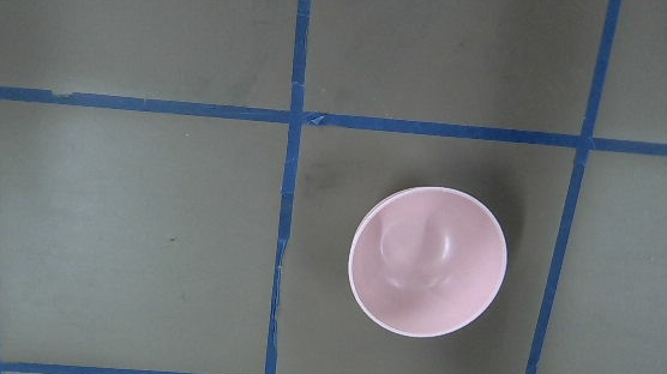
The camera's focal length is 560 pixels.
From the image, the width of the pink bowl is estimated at 11.6 cm.
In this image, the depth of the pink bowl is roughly 46.7 cm.
